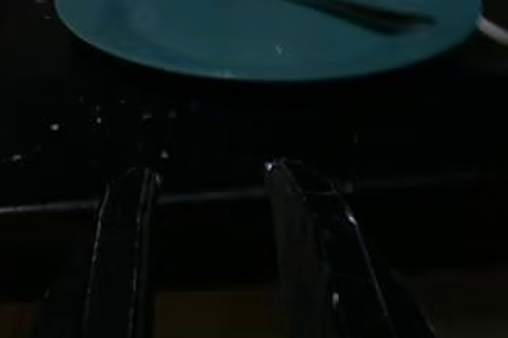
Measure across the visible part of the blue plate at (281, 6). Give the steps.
True size ~ 21.0 cm
Endpoints: (56, 6), (479, 6)
Apparent size = 479 - 56 = 423 px
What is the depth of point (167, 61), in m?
0.27
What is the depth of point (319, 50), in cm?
31.1
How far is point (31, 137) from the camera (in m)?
0.26
